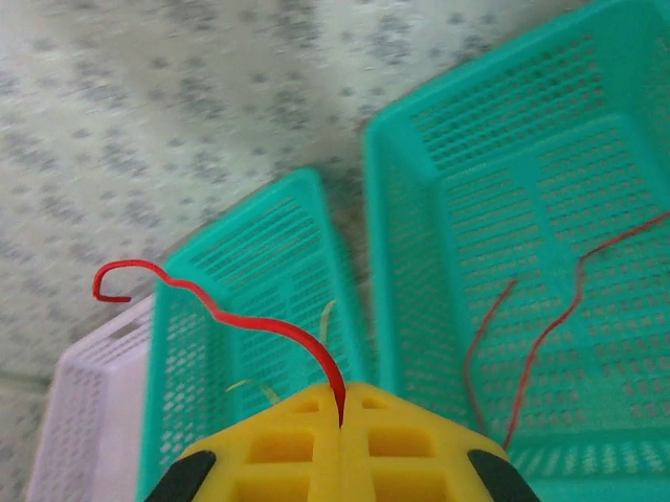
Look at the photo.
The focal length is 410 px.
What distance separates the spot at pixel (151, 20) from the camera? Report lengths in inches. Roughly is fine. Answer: 13 inches
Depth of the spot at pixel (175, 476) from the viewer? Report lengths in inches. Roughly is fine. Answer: 2 inches
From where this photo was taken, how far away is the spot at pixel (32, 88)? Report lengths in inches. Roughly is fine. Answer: 14 inches
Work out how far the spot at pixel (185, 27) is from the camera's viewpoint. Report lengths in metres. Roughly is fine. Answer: 0.33 metres
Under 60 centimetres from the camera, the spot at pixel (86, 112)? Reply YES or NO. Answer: YES
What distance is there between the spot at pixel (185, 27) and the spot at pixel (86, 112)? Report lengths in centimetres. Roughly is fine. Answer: 13 centimetres
